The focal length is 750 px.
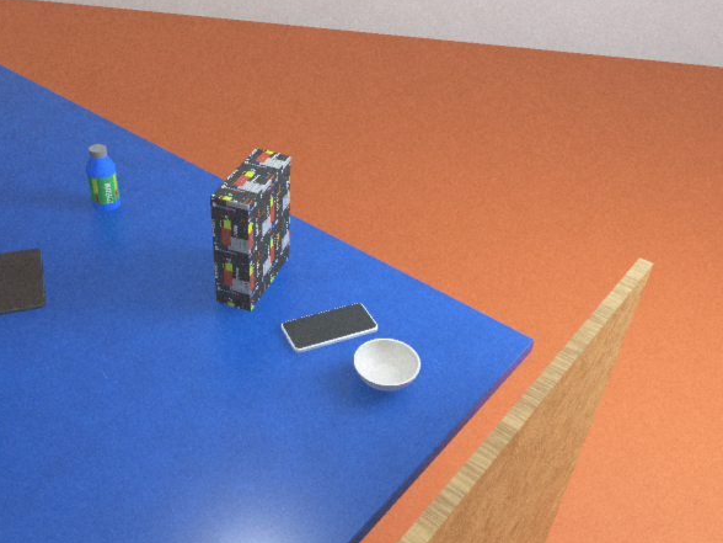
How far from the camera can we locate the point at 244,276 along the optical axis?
118.4cm

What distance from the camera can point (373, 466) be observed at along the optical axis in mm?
997

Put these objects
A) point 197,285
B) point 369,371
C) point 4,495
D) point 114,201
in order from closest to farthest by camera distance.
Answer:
point 4,495, point 369,371, point 197,285, point 114,201

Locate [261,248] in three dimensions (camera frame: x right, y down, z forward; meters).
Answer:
(-0.159, -0.037, 1.199)

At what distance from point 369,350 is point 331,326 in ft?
0.290

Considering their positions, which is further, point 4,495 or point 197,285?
point 197,285

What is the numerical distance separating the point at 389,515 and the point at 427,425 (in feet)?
2.417

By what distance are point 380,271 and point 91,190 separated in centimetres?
55.7

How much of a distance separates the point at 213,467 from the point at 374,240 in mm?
1649

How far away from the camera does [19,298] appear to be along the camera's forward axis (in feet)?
3.931

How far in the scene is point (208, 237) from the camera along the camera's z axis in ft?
4.527

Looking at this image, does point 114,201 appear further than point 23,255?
Yes

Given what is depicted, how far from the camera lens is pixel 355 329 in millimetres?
1197

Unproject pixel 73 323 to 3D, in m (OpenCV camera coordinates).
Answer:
(-0.447, 0.080, 1.174)

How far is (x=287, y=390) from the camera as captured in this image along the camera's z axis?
1.093m

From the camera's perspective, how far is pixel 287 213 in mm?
1279

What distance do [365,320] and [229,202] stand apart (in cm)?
29.0

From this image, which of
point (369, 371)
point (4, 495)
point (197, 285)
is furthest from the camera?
point (197, 285)

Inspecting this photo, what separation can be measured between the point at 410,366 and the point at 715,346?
1.506 m

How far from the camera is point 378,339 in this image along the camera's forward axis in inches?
45.00

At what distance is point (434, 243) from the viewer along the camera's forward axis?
258.4 centimetres

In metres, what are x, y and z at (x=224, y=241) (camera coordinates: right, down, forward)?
(-0.210, -0.045, 1.156)
